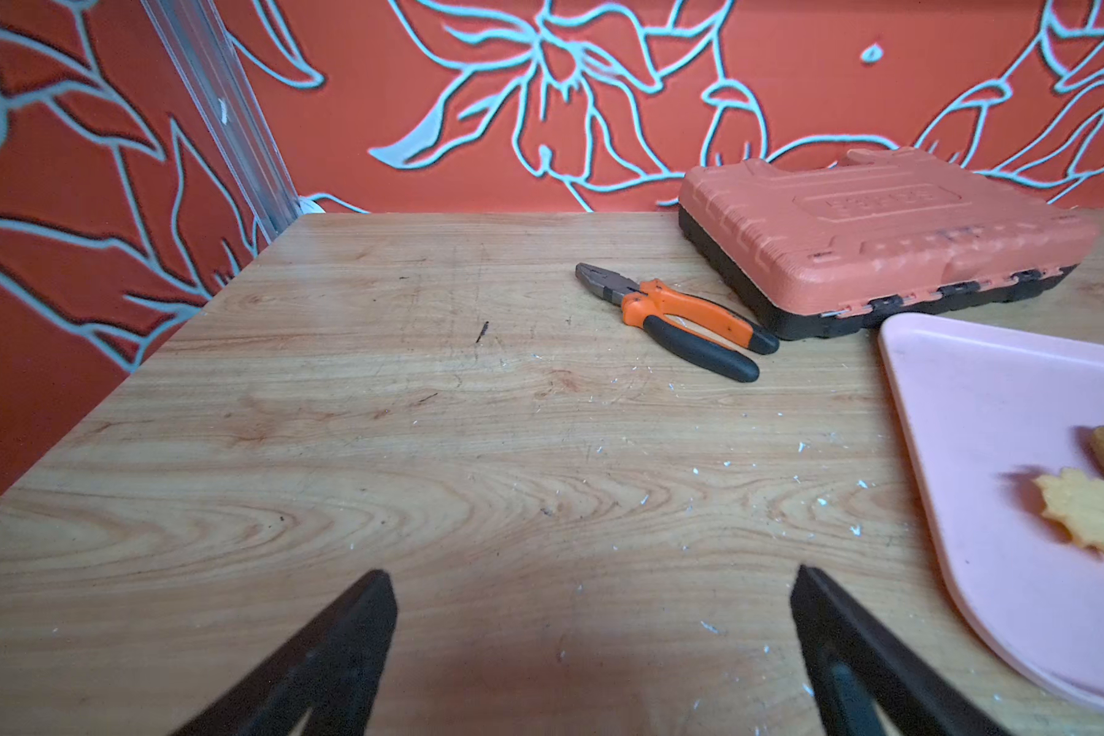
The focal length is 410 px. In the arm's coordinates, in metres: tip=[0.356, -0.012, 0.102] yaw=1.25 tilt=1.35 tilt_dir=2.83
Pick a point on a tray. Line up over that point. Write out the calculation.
Tray: pixel (1012, 394)
Spot straight below the gripper: (590, 702)
Error right in the picture: about 0.266 m
Error up in the picture: about 0.144 m
Picture right, in the arm's axes = (cos(yaw), sin(yaw)) = (cos(1.25), sin(1.25)) = (0.315, 0.949)
Picture up, in the arm's axes = (-sin(yaw), cos(yaw)) = (-0.949, 0.315)
Move = error right * picture right + error up * picture up = 0.266 * (0.315, 0.949) + 0.144 * (-0.949, 0.315) = (-0.053, 0.298) m
Target = tip + move = (0.356, -0.012) + (-0.053, 0.298) = (0.303, 0.286) m
Length of the move = sqrt((-0.053)^2 + 0.298^2) = 0.303 m
Lined up before moving (within 0.02 m)? 0.303 >= 0.02, so no
